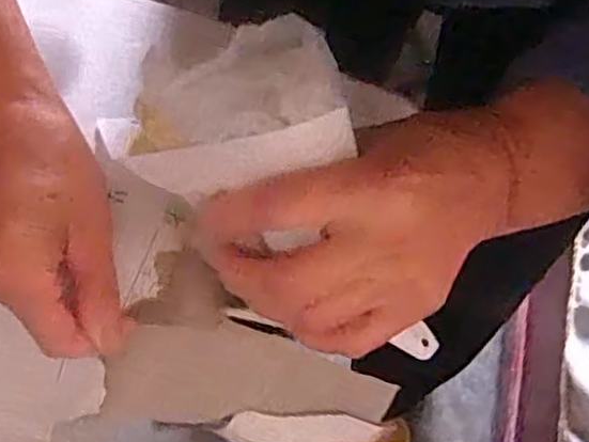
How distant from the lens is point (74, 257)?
0.972 feet

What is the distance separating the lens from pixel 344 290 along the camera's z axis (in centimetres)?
27.8

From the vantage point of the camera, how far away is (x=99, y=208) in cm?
30.7

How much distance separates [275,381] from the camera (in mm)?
441

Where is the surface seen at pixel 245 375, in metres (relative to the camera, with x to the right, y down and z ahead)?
(-0.030, 0.093, 0.427)

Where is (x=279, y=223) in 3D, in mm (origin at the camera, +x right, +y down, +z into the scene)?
(-6, 1, 264)

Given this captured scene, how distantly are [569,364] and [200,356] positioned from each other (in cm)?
50.8

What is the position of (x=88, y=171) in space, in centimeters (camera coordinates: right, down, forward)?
(-9.0, -2.2, 30.6)

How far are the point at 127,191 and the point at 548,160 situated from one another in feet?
0.59

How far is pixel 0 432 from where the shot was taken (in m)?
0.33

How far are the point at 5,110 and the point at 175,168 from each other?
3.11 inches

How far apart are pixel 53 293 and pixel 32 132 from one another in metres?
0.07

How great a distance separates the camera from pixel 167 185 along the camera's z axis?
28.8 cm

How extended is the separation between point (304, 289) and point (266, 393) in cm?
17.9

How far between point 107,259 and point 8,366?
0.09m

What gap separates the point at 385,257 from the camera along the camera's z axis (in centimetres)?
27.5

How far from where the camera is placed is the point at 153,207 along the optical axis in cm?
33.6

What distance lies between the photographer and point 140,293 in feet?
1.06
